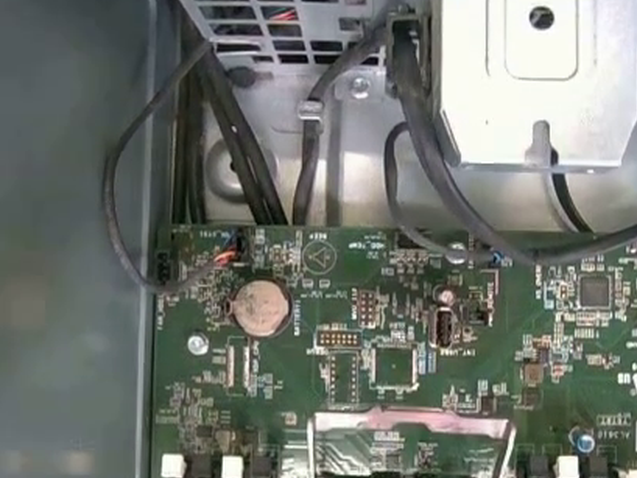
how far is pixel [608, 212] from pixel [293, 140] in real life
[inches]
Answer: 5.0
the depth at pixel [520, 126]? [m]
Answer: 0.146
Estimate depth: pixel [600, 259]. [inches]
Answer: 8.7
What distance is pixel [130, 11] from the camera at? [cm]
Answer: 21.3
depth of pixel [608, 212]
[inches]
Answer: 9.3
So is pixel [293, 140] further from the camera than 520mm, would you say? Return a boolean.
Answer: false
